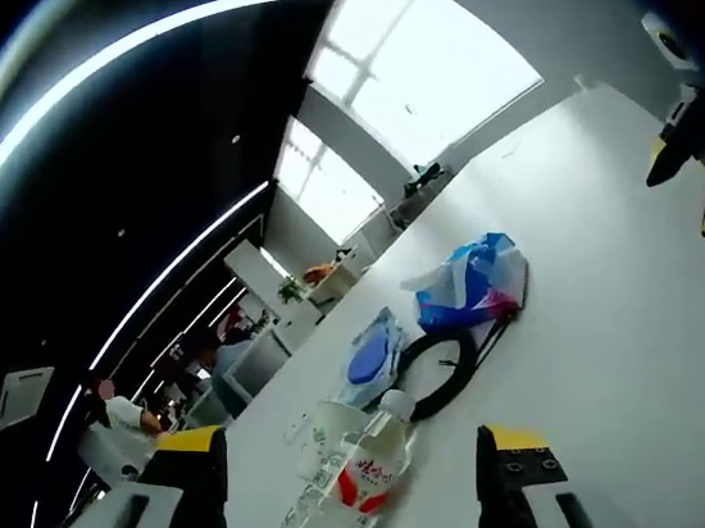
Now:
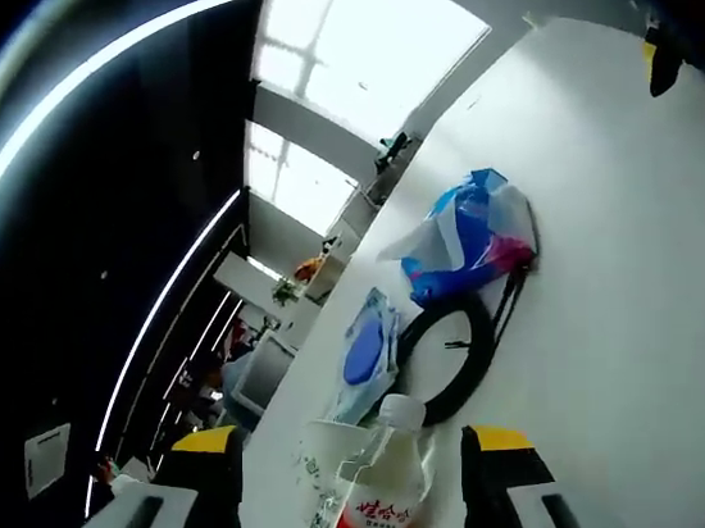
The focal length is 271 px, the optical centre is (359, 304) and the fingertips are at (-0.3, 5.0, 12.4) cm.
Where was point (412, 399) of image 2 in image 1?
[407, 397]
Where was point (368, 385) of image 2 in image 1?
[370, 384]
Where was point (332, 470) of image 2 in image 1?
[337, 439]
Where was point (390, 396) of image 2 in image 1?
[391, 391]
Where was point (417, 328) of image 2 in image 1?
[418, 347]
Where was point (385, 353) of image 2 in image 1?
[388, 361]
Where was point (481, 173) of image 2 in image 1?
[494, 236]
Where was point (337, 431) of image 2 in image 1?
[344, 411]
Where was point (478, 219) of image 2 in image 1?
[483, 274]
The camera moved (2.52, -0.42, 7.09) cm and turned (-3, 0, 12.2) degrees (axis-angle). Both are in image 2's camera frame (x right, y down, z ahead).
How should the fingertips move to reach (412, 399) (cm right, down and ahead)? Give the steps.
Same point in image 1: (407, 397)
Lens distortion: small
With the camera's turn undone = (407, 397) rotated by (3, 0, -12.2) degrees = (423, 370)
Shift in y = 370 - 399 = -29 px
Pixels from centre = 370 - 304 = 66 px
Depth = (focal length × move down - pixels from centre × move ahead) / shift = (271 × (-0.42) - 66 × 7.09) / (-29) = (-113.82 - 467.94) / (-29) = -581.76 / (-29) = 20.1 cm
Right of the camera ≈ 4.1 cm
Down from the camera ≈ 7.5 cm
Offset = (right, down, depth) - fingertips = (4.1, 7.5, 20.1) - (-0.3, 5.0, 12.4) = (4.4, 2.5, 7.7) cm
Would closing now pinch that exact spot? no
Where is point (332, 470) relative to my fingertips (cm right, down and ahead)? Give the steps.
Same point in image 1: (337, 439)
Lens distortion: too large to triangulate
Depth by eye ≈ 18.0 cm
Right of the camera ≈ -2.1 cm
Down from the camera ≈ 12.9 cm
Offset = (right, down, depth) - fingertips = (-2.1, 12.9, 18.0) - (-0.3, 5.0, 12.4) = (-1.8, 7.9, 5.6) cm
Would closing now pinch that exact spot? no
